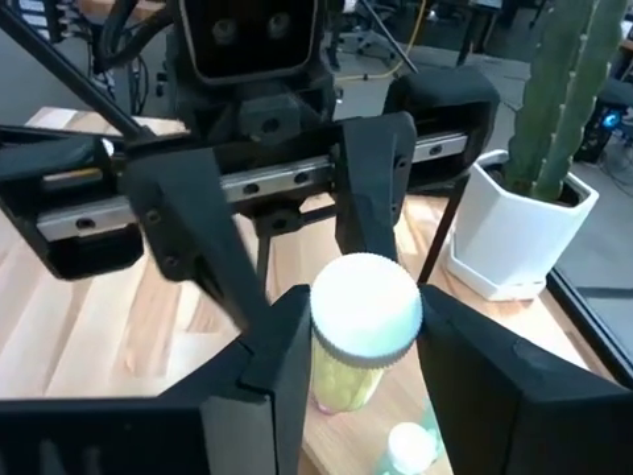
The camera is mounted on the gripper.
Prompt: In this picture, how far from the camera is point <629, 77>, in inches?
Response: 130.0

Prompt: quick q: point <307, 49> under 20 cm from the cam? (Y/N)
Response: Y

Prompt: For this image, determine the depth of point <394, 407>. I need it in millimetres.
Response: 322

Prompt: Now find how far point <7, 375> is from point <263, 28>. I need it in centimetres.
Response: 35.0

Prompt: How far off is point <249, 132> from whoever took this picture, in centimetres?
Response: 15.7

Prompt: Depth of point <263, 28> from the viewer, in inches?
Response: 5.8

